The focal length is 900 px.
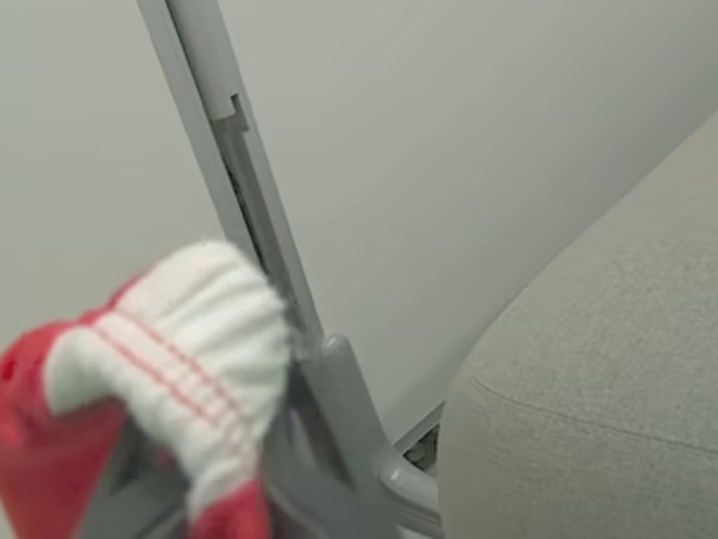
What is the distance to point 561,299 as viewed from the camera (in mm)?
623

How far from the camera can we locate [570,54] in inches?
45.23

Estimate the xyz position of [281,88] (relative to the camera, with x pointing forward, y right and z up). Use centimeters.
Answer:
(80.7, -7.0, 16.3)

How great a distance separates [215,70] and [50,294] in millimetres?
241

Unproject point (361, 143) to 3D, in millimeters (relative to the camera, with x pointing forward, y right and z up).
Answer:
(892, 2, 124)

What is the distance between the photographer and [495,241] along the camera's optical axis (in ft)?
3.532

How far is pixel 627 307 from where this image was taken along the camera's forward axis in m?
0.577

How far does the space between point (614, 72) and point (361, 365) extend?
22.76 inches

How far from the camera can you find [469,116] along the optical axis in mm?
1016

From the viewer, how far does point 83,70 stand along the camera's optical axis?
0.660m

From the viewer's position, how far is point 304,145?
838mm

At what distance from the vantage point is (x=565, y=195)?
1.181 m

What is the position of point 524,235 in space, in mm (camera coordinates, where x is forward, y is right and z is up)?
(1122, 200, 42)

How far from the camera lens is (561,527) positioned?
53.4 centimetres
